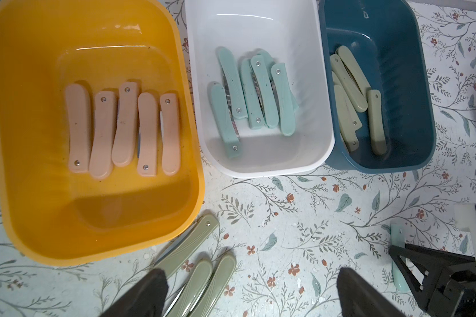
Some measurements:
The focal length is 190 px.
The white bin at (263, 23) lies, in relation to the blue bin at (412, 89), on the left side of it in the image.
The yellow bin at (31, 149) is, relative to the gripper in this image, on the left.
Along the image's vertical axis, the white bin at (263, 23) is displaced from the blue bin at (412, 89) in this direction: up.
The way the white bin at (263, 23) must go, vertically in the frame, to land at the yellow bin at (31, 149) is down.
